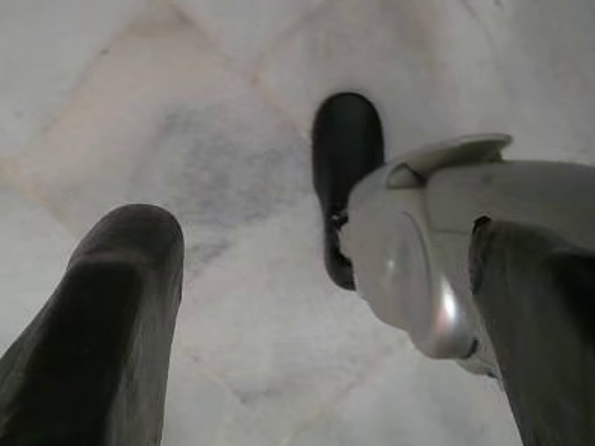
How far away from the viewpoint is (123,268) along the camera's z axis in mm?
73

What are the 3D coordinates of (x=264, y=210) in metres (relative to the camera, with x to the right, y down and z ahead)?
(-0.035, -0.012, 0.636)

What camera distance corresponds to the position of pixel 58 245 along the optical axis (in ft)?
2.126

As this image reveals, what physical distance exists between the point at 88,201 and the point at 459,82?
40.0 cm

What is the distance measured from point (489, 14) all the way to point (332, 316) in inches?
13.58

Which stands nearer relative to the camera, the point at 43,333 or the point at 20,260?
the point at 43,333

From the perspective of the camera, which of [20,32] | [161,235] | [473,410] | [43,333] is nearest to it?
[43,333]

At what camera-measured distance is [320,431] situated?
68.9 centimetres

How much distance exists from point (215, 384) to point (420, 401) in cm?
22.1

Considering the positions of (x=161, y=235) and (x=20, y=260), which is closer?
(x=161, y=235)

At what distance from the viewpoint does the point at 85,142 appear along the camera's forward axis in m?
0.622

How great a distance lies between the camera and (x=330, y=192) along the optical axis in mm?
615

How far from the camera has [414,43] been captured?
59.8cm

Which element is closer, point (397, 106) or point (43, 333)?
point (43, 333)

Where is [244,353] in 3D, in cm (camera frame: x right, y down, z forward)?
(-5.7, 14.0, 66.9)

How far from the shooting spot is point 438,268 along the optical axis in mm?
248

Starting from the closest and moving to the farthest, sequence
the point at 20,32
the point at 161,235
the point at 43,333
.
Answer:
the point at 43,333, the point at 161,235, the point at 20,32

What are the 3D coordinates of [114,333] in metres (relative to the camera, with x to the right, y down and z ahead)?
(-0.019, 0.011, 0.064)

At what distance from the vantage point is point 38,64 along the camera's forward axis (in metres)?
0.605

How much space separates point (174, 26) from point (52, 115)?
15.8 centimetres

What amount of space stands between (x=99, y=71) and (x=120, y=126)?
59 millimetres

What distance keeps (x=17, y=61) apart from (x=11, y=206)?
15.3cm

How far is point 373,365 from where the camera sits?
67.0 cm
